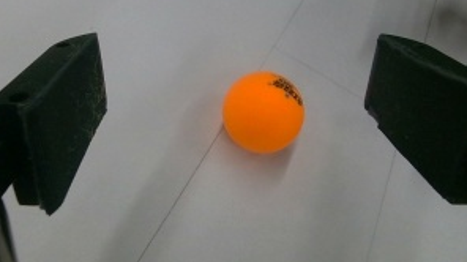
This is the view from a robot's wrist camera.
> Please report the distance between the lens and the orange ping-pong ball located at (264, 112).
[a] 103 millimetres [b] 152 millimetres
[b] 152 millimetres
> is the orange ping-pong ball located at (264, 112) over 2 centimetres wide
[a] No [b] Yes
[b] Yes
